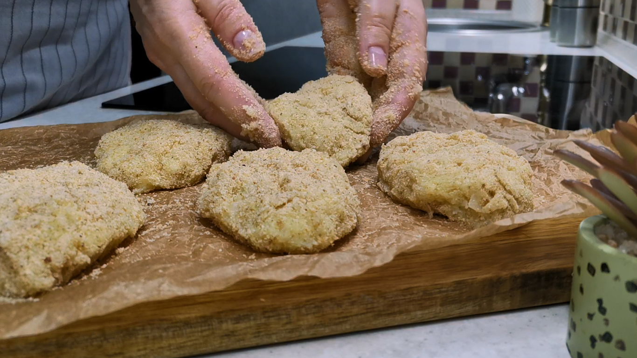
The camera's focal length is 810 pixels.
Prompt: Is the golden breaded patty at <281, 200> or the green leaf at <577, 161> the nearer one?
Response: The closer one is the green leaf.

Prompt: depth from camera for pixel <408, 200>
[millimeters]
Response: 467 mm.

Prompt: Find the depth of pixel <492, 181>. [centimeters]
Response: Depth: 44.5 cm.

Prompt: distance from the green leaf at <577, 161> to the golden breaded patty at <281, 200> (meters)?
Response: Close to 0.159 m.

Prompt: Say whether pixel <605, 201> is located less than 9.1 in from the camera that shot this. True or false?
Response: False

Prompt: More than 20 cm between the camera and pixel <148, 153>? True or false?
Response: True

